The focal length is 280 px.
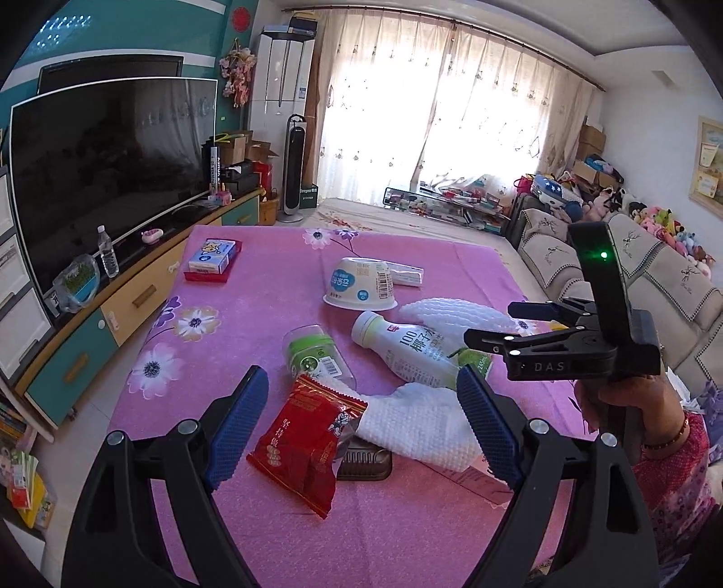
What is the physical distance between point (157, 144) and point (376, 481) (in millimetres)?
1797

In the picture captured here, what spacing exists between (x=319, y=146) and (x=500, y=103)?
1925 mm

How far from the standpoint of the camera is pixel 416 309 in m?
0.299

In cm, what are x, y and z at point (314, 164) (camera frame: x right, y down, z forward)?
(-44.9, -135.3, 256.0)

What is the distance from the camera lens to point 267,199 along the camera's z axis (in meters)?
2.235

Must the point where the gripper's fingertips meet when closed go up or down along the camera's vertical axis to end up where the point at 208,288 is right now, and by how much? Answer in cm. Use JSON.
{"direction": "up", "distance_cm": 4.9}

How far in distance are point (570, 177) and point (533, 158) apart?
448 mm

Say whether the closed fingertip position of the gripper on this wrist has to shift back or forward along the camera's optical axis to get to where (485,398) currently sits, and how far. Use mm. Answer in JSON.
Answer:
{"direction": "back", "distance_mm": 44}

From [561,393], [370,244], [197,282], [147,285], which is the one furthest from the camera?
[147,285]

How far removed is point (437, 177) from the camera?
263.7 cm

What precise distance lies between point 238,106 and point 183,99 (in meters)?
0.781

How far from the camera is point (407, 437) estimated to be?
0.186 meters

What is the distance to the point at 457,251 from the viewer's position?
53.3 centimetres

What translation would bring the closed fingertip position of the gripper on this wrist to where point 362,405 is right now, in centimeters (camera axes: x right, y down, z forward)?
(0.3, 3.8, 4.8)

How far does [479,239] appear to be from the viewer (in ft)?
7.193

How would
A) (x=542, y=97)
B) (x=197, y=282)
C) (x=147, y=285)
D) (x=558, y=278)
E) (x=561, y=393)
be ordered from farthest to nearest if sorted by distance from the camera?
1. (x=542, y=97)
2. (x=558, y=278)
3. (x=147, y=285)
4. (x=197, y=282)
5. (x=561, y=393)

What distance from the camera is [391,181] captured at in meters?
2.698

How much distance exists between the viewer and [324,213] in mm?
2147

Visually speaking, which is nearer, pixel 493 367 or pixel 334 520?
pixel 334 520

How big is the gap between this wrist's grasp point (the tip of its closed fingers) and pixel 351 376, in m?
0.102

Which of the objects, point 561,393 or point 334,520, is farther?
point 561,393

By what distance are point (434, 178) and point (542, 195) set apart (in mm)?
1143

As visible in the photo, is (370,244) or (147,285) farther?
(147,285)

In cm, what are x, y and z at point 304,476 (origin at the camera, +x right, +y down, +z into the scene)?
(-3.6, 11.9, 15.6)

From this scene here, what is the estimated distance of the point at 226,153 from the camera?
5.257 ft

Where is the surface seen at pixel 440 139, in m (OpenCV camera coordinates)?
(0.824, -1.598, 2.397)

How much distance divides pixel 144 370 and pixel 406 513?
11.45 inches
